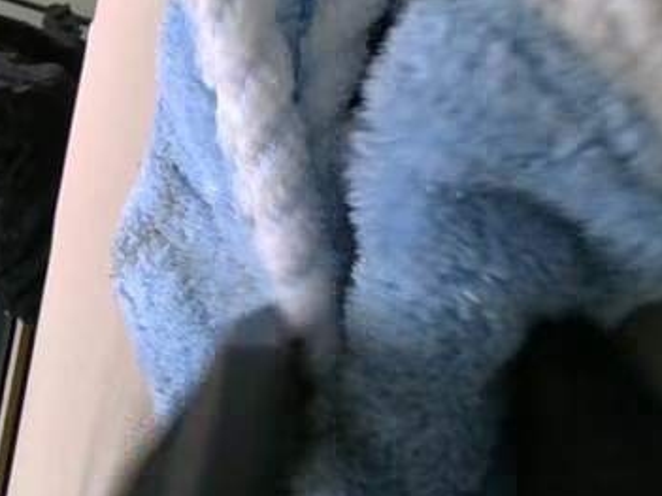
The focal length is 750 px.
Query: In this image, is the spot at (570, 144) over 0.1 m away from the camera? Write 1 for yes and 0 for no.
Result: 0
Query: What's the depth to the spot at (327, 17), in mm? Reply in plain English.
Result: The z-distance from the camera to the spot at (327, 17) is 77 mm.
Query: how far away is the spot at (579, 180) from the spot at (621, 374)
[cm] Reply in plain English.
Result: The 3D distance between the spot at (621, 374) and the spot at (579, 180) comes to 1.9 cm.
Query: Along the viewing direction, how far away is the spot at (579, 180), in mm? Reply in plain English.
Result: The depth of the spot at (579, 180) is 62 mm.
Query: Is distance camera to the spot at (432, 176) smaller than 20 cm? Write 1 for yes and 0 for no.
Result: 1
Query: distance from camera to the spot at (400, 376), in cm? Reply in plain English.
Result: In this image, the depth of the spot at (400, 376) is roughly 7.2 cm.
